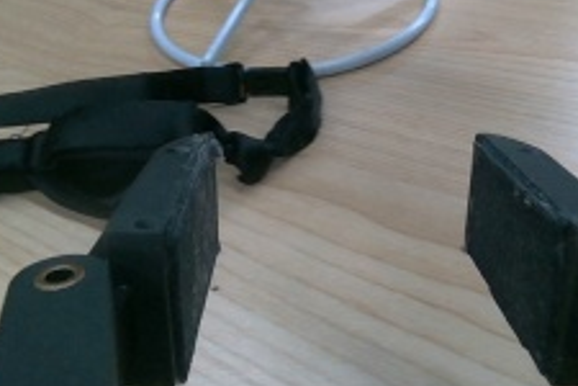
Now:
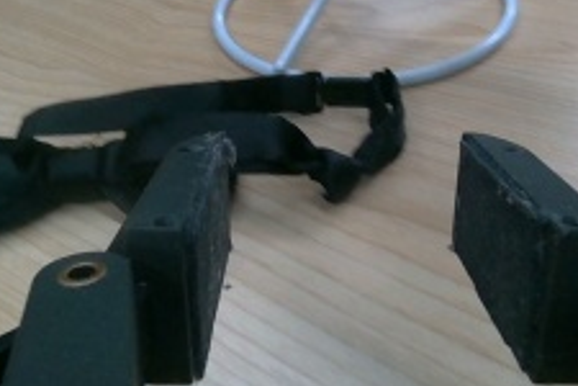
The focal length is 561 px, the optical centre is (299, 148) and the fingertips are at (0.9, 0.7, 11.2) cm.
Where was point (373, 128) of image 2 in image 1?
[287, 114]
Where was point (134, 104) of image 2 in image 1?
[59, 96]
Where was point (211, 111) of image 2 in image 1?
[130, 101]
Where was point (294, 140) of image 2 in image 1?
[207, 126]
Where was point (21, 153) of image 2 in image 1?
out of view
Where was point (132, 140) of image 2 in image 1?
[54, 130]
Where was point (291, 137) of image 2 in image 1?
[204, 123]
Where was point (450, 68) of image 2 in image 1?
[370, 57]
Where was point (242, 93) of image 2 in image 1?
[167, 86]
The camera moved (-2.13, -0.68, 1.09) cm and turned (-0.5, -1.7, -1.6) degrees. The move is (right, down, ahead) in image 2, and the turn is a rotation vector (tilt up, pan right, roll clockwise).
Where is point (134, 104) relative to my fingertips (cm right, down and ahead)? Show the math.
Match in image 1: (59, 96)
Lens distortion: small
Without the rotation = (59, 96) rotated by (0.5, 1.7, 1.6) degrees = (80, 85)
Disparity in x = 80 - 134 = -54 px
Pixels from centre = 80 - 299 = -219 px
Depth = (focal length · move right - pixels from centre · move ahead) / disparity = (561 · (-2.13) - (-219) · 1.09) / (-54) = (-1194.93 - (-238.71)) / (-54) = -956.22 / (-54) = 17.7 cm
Right of the camera = (x - centre x) · depth / focal length = (134 - 299) · 17.7 / 561 = -5.2 cm
Down from the camera = (y - centre y) · depth / focal length = (104 - 148) · 17.7 / 561 = -1.4 cm
From the fingertips = (right, down, depth) - fingertips = (-5.2, -1.4, 17.7) - (0.9, 0.7, 11.2) = (-6.1, -2.1, 6.5) cm
Between the fingers? no
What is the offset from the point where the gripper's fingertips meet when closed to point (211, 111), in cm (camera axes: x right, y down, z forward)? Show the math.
Match in image 1: (130, 101)
Lens distortion: small
Without the rotation = (130, 101) rotated by (0.5, 1.7, 1.6) degrees = (149, 92)
Disparity in x = 149 - 211 = -62 px
Pixels from centre = 149 - 299 = -150 px
Depth = (focal length · move right - pixels from centre · move ahead) / disparity = (561 · (-2.13) - (-150) · 1.09) / (-62) = (-1194.93 - (-163.5)) / (-62) = -1031.43 / (-62) = 16.6 cm
Right of the camera = (x - centre x) · depth / focal length = (211 - 299) · 16.6 / 561 = -2.6 cm
Down from the camera = (y - centre y) · depth / focal length = (111 - 148) · 16.6 / 561 = -1.1 cm
From the fingertips = (right, down, depth) - fingertips = (-2.6, -1.1, 16.6) - (0.9, 0.7, 11.2) = (-3.5, -1.8, 5.4) cm
Between the fingers? no
